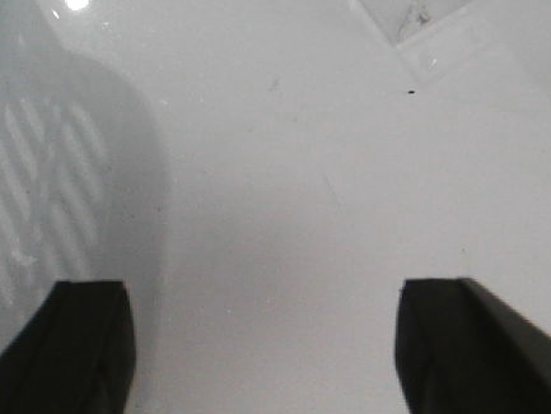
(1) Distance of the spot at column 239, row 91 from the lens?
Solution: 320 mm.
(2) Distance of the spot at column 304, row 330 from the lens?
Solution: 297 mm.
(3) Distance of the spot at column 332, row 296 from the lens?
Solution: 301 mm.
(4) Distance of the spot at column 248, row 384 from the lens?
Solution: 290 mm.
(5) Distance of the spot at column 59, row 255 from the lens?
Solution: 295 mm.
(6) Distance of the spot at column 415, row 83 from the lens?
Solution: 328 mm.
